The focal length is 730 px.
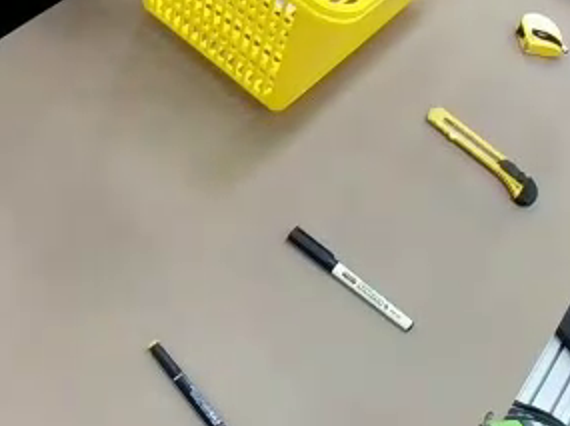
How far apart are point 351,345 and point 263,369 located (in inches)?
3.23

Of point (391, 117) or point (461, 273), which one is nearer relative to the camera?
point (461, 273)

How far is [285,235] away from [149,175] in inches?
5.22

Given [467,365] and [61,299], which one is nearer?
[61,299]

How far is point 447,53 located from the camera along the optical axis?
2.684 ft

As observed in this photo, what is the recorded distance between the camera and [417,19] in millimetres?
833

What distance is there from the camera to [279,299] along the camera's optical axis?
2.014 feet

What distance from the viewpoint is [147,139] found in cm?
65.5

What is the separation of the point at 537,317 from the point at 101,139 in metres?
0.45

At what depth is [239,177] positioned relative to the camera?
2.168ft

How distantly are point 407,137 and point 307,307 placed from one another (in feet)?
0.74

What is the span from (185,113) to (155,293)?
0.19 m

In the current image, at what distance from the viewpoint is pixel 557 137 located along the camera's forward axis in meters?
0.81

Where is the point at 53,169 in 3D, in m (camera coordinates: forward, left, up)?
(0.614, 0.203, 0.039)

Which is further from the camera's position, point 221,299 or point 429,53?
point 429,53

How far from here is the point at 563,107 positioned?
83.4 cm

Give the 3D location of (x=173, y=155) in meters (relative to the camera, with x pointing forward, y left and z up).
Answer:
(0.653, 0.102, 0.053)

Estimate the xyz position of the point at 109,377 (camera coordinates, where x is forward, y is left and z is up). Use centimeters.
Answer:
(54.3, 13.6, -12.8)

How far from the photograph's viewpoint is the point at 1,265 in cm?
56.1

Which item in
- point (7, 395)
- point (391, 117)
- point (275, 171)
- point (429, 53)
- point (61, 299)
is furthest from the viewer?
point (429, 53)

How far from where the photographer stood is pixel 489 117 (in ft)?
2.58

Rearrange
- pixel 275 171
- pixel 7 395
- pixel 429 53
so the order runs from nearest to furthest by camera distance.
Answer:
pixel 7 395, pixel 275 171, pixel 429 53

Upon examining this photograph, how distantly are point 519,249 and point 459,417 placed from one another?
194mm
